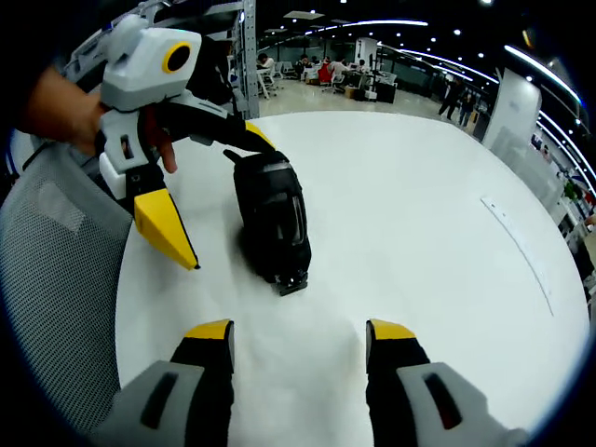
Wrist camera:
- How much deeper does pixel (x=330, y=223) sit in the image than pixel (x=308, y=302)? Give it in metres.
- About 0.056 meters
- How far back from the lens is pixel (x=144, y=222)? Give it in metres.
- About 0.079 meters
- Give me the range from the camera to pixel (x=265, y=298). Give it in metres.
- About 0.154 meters
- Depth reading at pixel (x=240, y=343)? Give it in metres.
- About 0.128 meters
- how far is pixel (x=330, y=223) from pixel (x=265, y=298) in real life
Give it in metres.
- About 0.104 meters
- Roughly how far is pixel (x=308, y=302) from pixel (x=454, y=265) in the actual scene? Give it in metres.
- About 0.170 meters
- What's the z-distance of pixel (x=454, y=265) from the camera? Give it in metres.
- About 0.170 meters
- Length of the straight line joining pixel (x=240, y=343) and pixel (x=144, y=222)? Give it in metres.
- About 0.110 meters
